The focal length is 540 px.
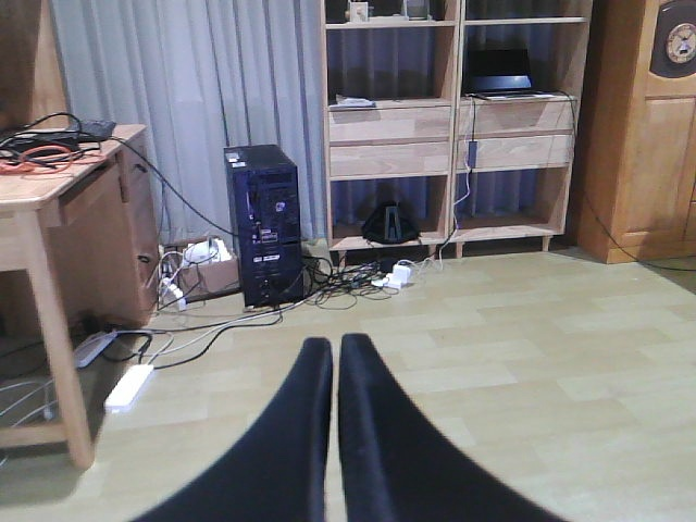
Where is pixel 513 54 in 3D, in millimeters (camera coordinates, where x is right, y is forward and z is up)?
(845, 2571, 871)

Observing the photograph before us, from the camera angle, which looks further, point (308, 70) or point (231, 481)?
point (308, 70)

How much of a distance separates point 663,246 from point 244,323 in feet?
6.514

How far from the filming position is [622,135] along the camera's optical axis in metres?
2.368

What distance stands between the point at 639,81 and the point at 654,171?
16.38 inches

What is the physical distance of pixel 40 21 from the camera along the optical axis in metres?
2.076

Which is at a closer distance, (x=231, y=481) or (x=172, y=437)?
(x=231, y=481)

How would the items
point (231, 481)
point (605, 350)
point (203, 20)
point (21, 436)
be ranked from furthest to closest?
point (203, 20)
point (605, 350)
point (21, 436)
point (231, 481)

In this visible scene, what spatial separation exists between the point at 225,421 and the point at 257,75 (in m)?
1.703

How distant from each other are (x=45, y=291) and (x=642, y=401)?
1.639 meters

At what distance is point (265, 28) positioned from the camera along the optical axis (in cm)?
257.4

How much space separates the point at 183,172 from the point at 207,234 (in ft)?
1.117

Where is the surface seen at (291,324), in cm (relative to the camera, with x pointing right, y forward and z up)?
(-16.8, 208.4, -33.4)

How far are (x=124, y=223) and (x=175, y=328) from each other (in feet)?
1.459

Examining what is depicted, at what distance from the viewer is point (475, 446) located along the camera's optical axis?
143.7 cm

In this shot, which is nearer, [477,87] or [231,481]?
[231,481]

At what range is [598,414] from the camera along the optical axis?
60.85 inches

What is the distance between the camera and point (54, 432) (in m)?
1.384

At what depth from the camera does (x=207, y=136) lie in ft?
8.794

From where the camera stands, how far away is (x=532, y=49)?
268.4 centimetres

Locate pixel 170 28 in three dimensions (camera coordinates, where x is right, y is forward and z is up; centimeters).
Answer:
(-76.7, 251.9, 97.4)

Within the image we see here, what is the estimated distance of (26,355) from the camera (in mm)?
1923

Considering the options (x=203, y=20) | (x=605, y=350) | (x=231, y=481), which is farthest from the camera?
(x=203, y=20)
